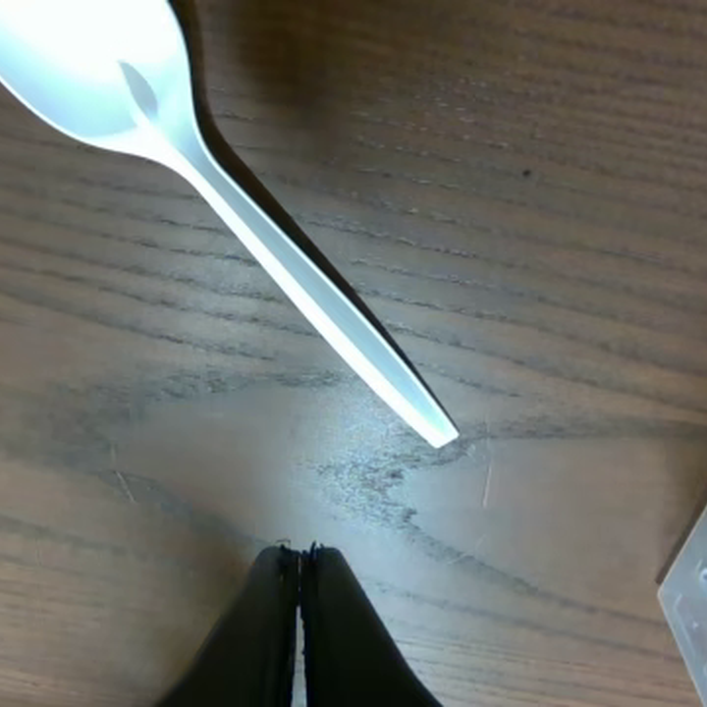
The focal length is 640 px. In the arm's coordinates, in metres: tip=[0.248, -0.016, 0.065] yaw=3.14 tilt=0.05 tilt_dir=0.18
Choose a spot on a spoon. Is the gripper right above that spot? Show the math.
Spoon: at (83, 55)
Going straight down, the gripper lands at: (304, 348)
Error right in the picture ≈ -0.046 m
Error up in the picture ≈ 0.069 m
Picture right, in the arm's axes = (cos(yaw), sin(yaw)) = (cos(3.14), sin(3.14)) = (-1.000, 0.002)
Picture up, in the arm's axes = (-sin(yaw), cos(yaw)) = (-0.002, -1.000)
Move = error right * picture right + error up * picture up = -0.046 * (-1.000, 0.002) + 0.069 * (-0.002, -1.000) = (0.046, -0.069) m
Target = tip + move = (0.248, -0.016) + (0.046, -0.069) = (0.294, -0.085) m
Length of the move = sqrt(0.046^2 + (-0.069)^2) = 0.083 m
Lined up (within 0.02 m)? 0.083 >= 0.02, so no
